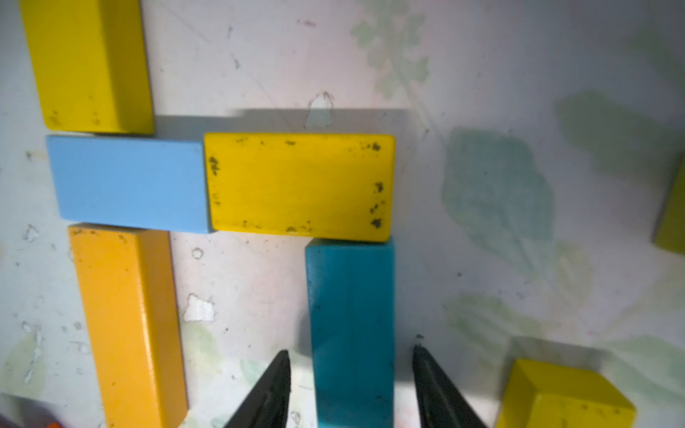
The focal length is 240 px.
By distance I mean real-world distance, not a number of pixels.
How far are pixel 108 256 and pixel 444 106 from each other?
0.132 m

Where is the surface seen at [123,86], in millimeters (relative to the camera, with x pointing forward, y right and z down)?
(80, -74, -42)

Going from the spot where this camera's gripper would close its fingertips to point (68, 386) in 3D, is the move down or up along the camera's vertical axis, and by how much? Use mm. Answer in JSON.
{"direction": "down", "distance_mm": 34}

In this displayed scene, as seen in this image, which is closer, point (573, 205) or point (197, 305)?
point (573, 205)

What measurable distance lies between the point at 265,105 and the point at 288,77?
12mm

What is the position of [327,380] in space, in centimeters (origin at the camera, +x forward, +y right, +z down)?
(8.4, -0.6, 5.3)

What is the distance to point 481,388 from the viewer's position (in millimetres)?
95

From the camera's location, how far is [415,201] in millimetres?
85

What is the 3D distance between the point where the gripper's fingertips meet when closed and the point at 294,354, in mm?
25

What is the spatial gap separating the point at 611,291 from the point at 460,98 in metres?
0.080

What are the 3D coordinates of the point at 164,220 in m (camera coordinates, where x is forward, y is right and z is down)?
(0.084, -0.063, 0.000)

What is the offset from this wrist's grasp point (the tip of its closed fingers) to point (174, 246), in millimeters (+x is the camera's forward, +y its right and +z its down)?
(9, -74, -40)

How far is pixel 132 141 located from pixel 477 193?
0.117 metres

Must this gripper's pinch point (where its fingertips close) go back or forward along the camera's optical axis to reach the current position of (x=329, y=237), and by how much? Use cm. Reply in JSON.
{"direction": "back", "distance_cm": 1.9}

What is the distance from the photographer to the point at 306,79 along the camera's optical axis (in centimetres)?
8.2

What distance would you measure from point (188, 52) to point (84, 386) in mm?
168

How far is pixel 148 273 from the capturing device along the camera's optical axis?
0.311ft

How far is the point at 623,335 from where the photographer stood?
84 millimetres

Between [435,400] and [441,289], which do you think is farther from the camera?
[441,289]

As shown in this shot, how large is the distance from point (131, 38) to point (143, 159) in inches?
1.53

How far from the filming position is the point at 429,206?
0.085m

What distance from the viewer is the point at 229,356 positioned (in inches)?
4.36

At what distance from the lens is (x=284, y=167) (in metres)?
0.074

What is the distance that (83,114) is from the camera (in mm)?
80
